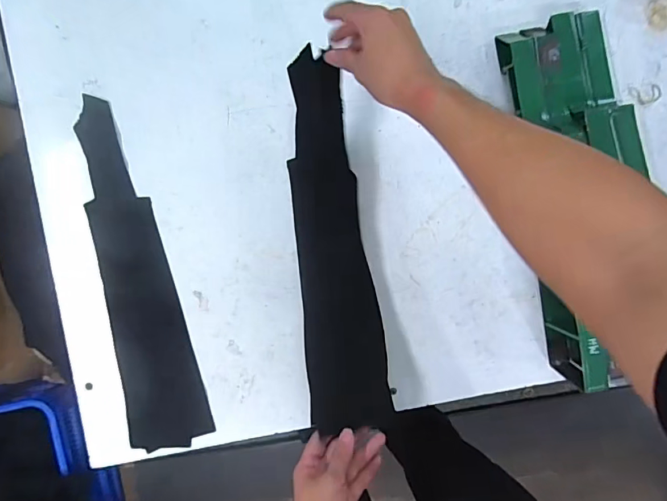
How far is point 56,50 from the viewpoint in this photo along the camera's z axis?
1.878 ft

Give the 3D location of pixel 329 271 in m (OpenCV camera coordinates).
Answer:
(-0.006, 0.029, 0.590)

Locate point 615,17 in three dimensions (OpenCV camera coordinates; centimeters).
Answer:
(40.1, -33.0, 62.4)

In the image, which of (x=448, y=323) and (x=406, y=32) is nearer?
(x=406, y=32)

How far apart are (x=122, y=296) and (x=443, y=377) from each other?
0.47m

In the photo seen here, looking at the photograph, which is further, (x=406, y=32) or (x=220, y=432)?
(x=220, y=432)

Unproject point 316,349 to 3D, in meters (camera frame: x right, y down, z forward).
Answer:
(-0.023, 0.129, 0.572)

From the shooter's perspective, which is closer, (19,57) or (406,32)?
(406,32)

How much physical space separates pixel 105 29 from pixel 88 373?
46.6 cm

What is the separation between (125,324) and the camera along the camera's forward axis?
2.016 ft

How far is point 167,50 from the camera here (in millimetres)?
593

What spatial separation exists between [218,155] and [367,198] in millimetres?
216

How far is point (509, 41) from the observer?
59.3 cm

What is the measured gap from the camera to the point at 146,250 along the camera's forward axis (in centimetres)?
60.7

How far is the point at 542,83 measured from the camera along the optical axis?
23.11 inches

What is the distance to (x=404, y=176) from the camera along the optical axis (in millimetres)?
622

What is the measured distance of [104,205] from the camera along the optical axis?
59.8 centimetres

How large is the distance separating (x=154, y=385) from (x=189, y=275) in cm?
16.4

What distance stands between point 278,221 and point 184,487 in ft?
3.37

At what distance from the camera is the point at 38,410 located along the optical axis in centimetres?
106.8

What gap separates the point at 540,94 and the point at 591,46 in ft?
0.31
